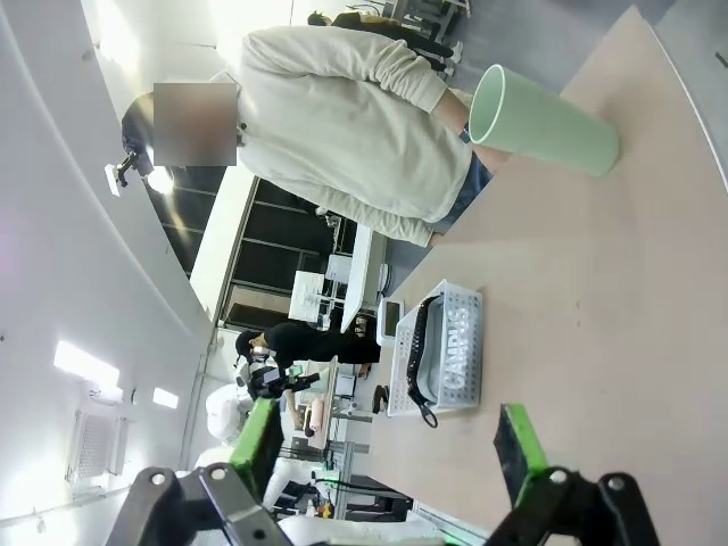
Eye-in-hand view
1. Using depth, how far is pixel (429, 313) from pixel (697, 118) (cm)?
Around 43.9 centimeters, point to point.
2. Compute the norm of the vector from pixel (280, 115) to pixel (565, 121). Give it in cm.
About 60.5 centimeters apart.
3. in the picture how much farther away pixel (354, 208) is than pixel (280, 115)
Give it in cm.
It's 23.0 centimeters farther away.
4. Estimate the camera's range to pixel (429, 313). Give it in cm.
Roughly 59.7 centimeters.
